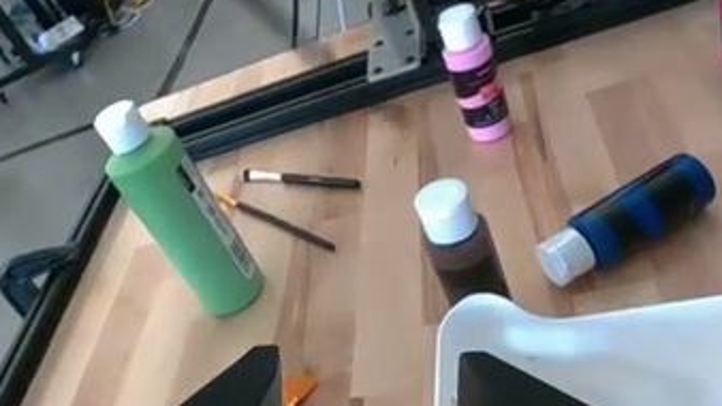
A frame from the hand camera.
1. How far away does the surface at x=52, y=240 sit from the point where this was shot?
244.5 cm
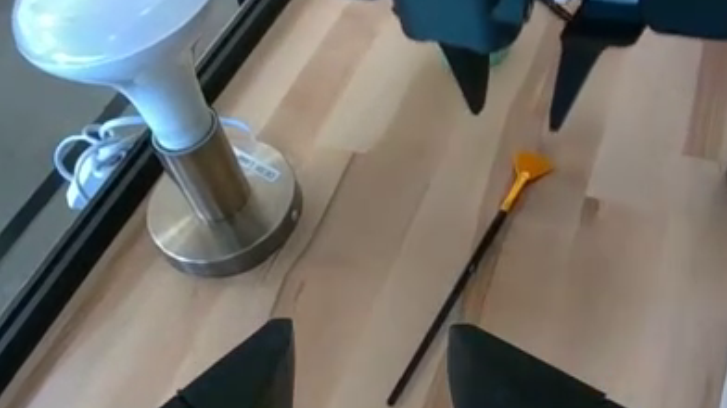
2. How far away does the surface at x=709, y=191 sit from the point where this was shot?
34.3 cm
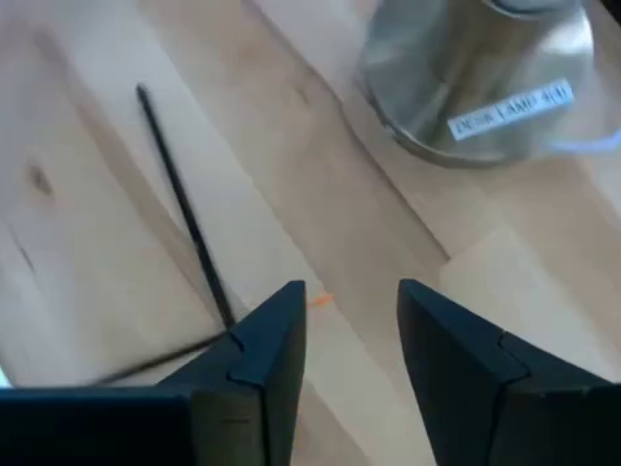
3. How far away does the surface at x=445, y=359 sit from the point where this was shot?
7.8 cm
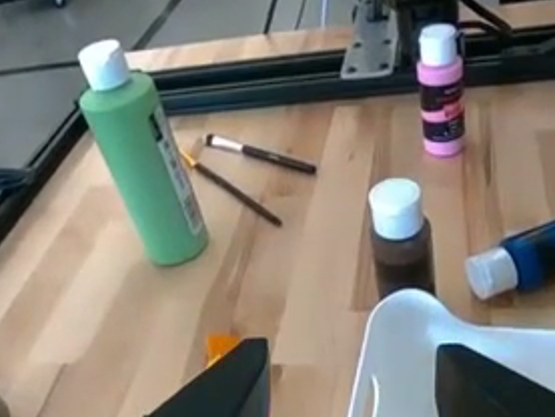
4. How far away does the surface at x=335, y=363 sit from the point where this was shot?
38.2 cm
